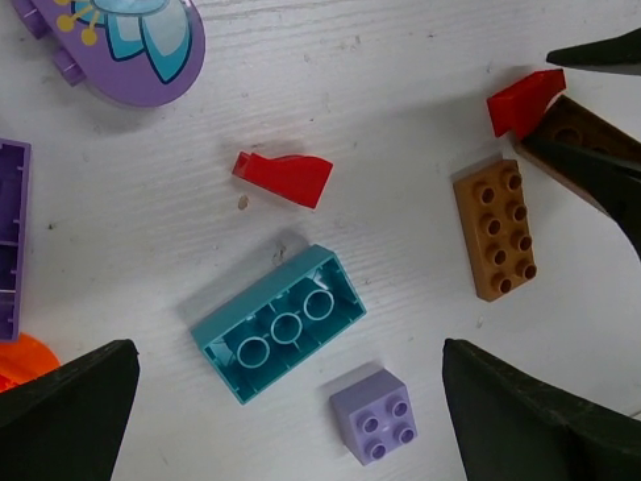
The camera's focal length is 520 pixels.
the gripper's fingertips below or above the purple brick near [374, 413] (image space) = above
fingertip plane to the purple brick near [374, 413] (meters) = 0.025
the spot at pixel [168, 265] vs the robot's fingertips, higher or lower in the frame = higher
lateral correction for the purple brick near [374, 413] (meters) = right: 0.037
